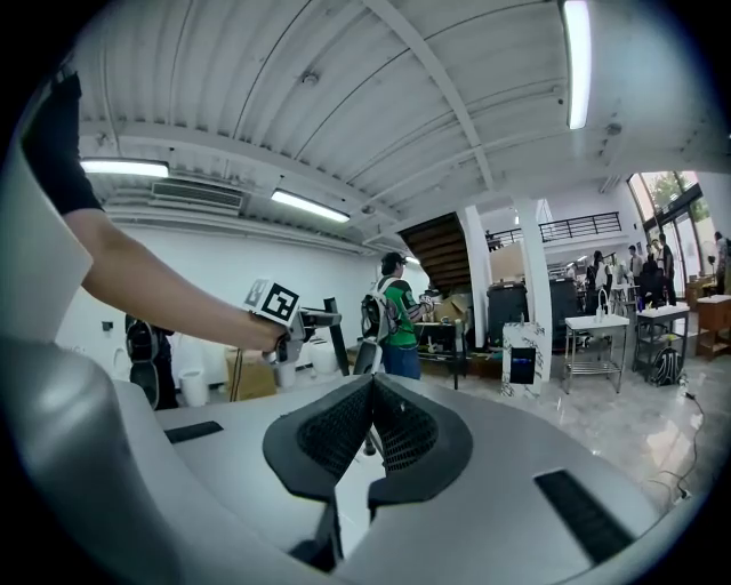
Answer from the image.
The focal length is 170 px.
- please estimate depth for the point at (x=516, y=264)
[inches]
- 114.0 in.
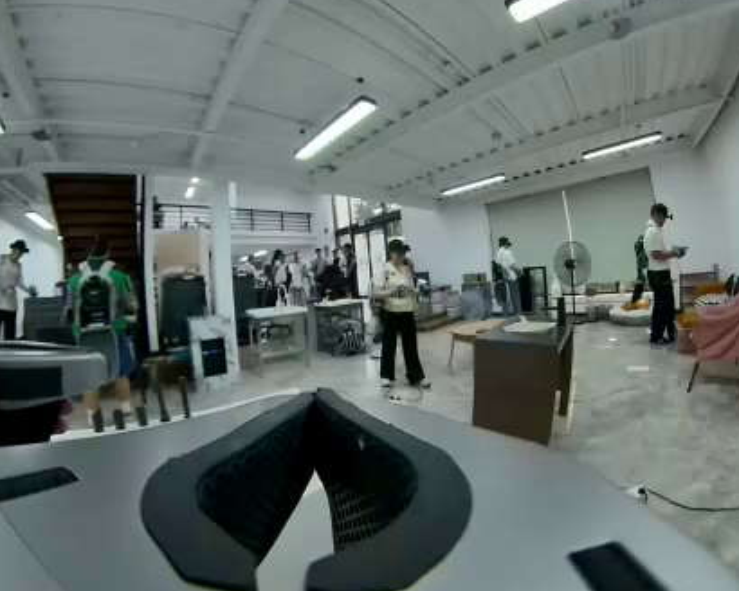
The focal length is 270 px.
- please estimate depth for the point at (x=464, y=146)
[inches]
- 143.1 in.
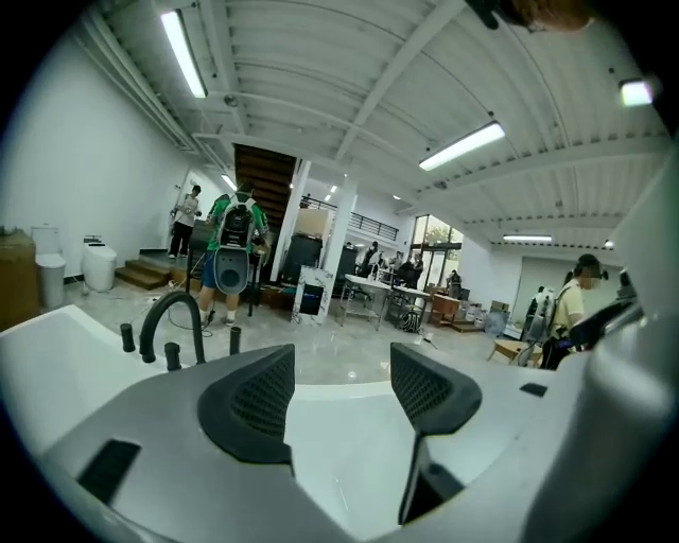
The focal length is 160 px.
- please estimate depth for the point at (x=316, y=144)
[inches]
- 91.0 in.
